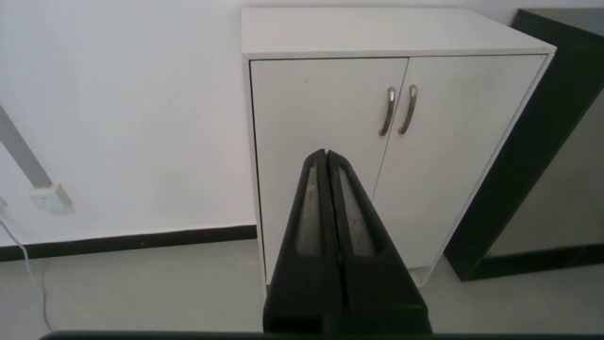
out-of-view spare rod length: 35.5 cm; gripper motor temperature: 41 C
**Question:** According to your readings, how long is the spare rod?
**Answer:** The spare rod is 35.5 cm long.

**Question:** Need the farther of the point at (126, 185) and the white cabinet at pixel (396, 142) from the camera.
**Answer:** point at (126, 185)

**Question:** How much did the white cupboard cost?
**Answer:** I can't tell its price from the photo.

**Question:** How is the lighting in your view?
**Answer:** The lighting is rather dim and flat, though the scene can still be made out.

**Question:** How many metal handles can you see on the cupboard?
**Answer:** Two handles.

